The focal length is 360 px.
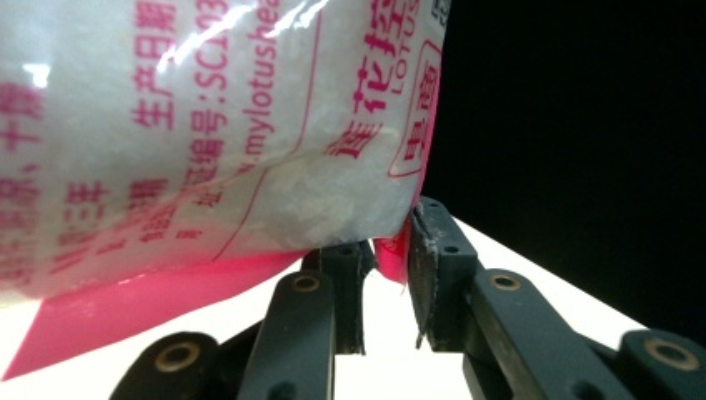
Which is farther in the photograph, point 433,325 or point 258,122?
point 433,325

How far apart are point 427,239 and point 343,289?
0.071 feet

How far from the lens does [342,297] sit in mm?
80

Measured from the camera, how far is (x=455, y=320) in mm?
79

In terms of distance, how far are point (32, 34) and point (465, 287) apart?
80 mm

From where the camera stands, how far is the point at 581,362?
0.051m

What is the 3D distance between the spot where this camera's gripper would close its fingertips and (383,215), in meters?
0.031

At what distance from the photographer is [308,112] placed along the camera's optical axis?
0.059 metres

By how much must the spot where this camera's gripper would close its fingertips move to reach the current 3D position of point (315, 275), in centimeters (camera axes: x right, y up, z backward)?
(-1.7, -0.8, 4.0)

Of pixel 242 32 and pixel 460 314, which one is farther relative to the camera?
pixel 460 314

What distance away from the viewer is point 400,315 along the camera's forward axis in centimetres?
22.8

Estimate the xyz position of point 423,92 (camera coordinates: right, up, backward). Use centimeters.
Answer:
(1.4, 2.2, -7.2)

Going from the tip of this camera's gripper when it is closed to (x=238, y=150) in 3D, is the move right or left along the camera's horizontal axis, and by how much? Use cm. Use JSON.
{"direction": "left", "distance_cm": 2.7}

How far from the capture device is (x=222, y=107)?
0.052 meters

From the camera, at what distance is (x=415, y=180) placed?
83 millimetres

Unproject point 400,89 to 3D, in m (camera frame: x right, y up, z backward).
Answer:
(0.009, 0.021, -0.068)

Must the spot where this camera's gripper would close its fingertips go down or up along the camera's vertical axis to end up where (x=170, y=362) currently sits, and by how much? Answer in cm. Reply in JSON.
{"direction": "down", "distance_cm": 1.7}

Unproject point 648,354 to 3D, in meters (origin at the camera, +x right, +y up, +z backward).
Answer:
(0.045, -0.023, -0.054)

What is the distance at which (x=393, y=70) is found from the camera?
2.56 inches

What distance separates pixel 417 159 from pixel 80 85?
0.195ft

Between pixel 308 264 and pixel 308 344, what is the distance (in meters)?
0.029

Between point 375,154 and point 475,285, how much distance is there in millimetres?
33

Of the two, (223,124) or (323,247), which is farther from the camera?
(323,247)

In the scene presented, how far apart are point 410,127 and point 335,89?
21 millimetres

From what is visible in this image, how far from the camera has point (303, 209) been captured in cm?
7.2
